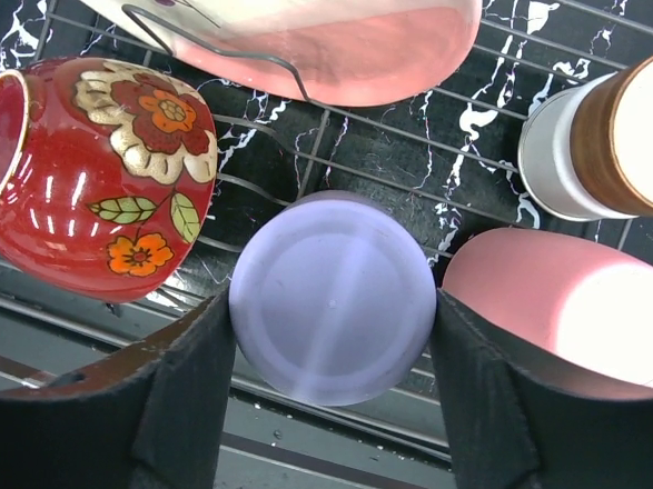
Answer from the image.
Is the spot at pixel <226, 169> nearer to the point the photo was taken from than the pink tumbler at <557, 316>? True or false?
False.
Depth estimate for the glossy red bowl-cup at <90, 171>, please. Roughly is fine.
Around 16 centimetres.
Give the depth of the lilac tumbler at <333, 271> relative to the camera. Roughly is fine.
Around 12 centimetres.
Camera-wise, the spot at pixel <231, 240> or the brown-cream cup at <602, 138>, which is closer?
The brown-cream cup at <602, 138>.
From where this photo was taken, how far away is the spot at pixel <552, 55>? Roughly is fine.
Around 27 centimetres.
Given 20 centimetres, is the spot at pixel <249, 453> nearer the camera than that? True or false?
False.
